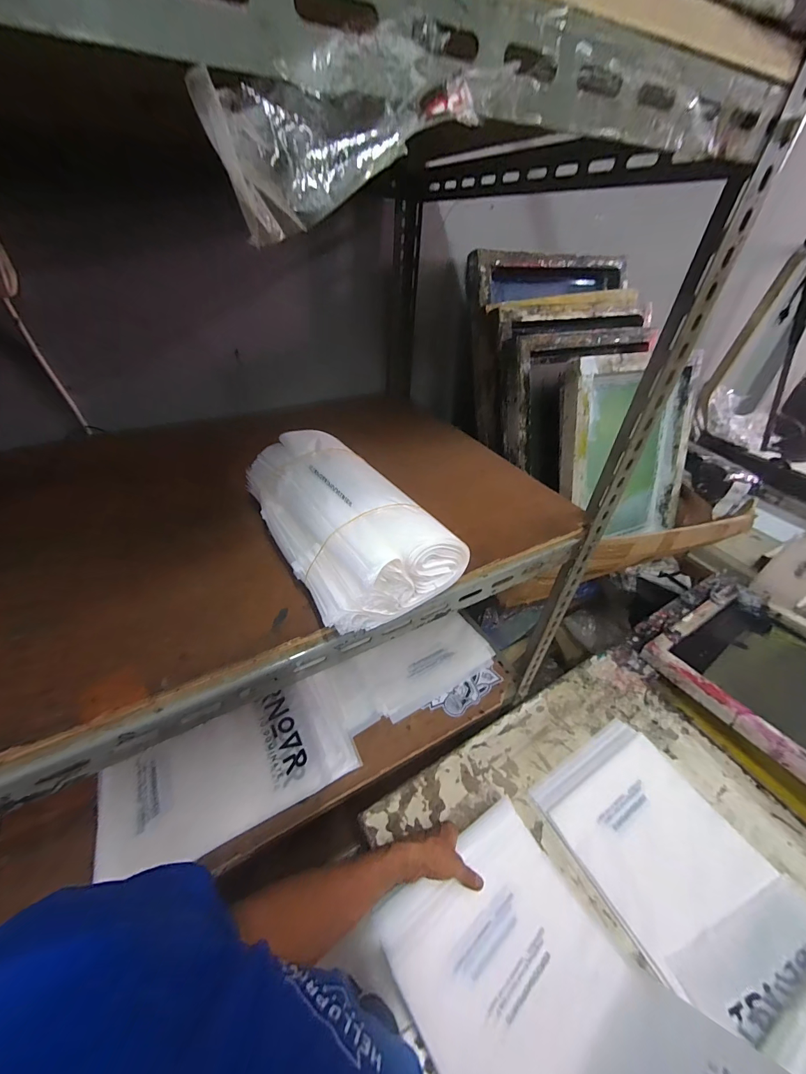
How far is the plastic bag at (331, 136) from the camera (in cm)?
15.0
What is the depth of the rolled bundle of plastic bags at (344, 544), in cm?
42.5
